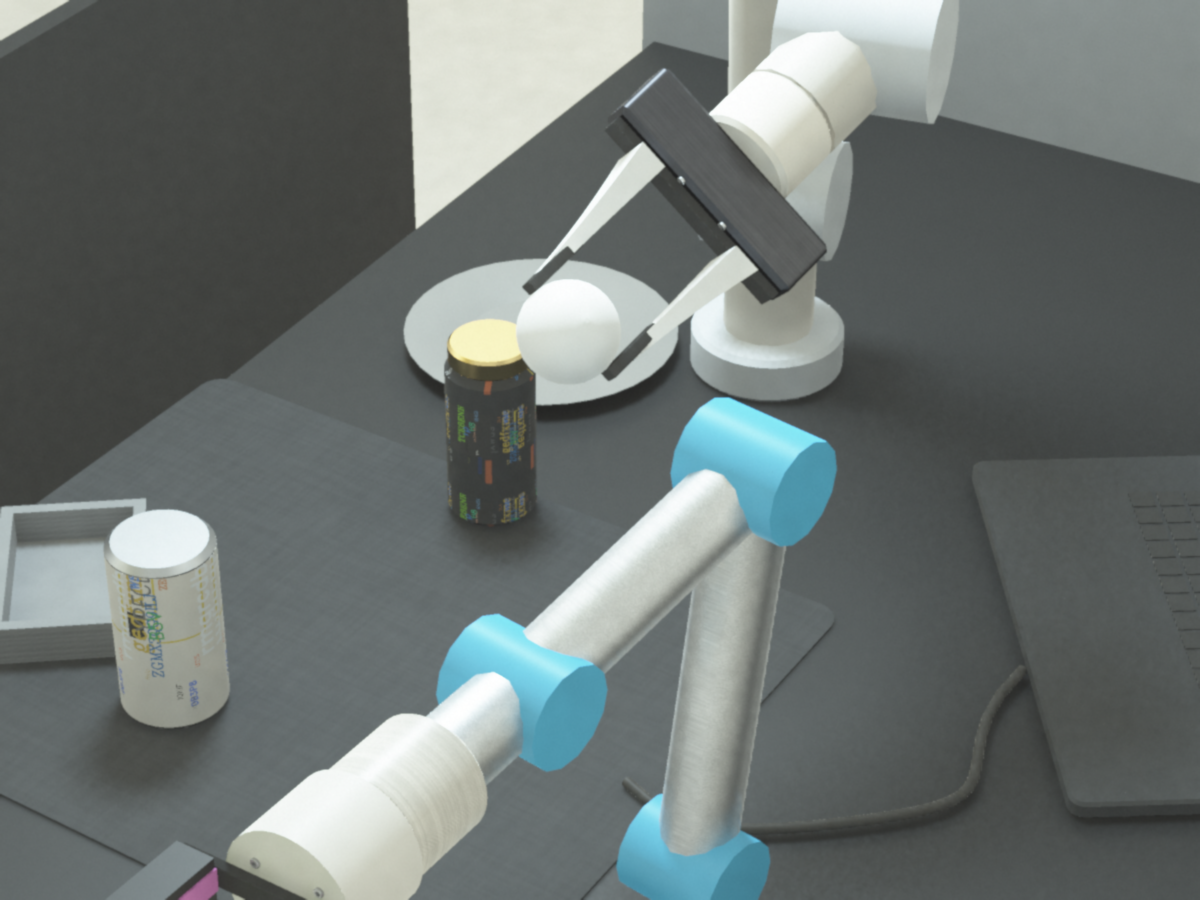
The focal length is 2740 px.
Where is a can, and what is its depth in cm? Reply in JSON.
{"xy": [167, 618], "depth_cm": 160.7}
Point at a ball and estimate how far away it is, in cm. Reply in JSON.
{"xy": [568, 332], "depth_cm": 145.6}
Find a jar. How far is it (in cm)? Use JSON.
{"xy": [489, 425], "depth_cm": 178.0}
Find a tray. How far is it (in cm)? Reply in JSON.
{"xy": [57, 580], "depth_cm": 177.6}
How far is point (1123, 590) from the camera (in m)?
1.764
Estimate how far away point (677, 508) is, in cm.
129.7
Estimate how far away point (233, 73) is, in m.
2.367
